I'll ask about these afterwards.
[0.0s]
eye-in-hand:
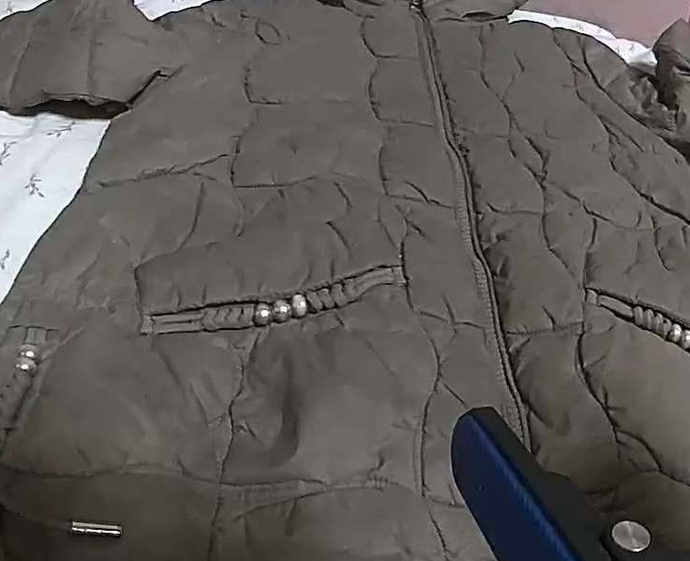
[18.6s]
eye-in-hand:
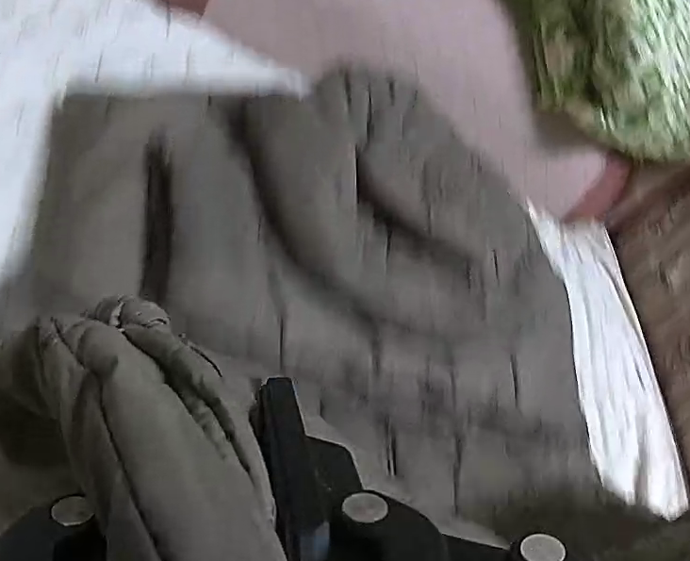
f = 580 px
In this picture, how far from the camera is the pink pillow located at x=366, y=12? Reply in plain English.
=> 24.6 inches.
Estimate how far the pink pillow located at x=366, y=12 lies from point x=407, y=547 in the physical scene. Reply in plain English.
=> I'd say 25.5 inches.
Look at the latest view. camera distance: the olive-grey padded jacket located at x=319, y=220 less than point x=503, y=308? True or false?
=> true
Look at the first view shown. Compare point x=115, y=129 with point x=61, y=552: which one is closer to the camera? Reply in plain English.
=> Point x=61, y=552 is the nearer one.
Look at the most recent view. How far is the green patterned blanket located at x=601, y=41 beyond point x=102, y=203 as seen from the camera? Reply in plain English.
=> Something like 12.8 inches.
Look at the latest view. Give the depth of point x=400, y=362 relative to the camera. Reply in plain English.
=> Estimated at 15.0 inches.
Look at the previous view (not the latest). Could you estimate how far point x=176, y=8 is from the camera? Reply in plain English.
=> That's 21.6 inches.
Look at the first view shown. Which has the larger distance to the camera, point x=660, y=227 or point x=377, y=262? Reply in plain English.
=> My answer is point x=660, y=227.
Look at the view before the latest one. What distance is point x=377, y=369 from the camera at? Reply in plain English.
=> 10.4 inches or so.
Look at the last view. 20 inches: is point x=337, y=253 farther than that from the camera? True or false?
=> false
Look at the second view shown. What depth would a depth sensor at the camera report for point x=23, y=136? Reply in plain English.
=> I'd estimate 14.1 inches.
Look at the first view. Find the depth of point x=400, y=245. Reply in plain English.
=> 12.8 inches or so.
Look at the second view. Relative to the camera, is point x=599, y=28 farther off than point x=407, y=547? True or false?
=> true
